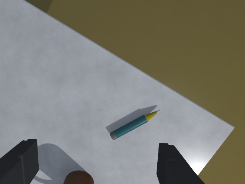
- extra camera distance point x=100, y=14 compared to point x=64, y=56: 85 centimeters
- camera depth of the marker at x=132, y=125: 37 centimeters
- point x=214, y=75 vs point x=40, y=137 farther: point x=214, y=75
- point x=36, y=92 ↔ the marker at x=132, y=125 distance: 20 centimeters
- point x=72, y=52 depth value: 34 centimeters
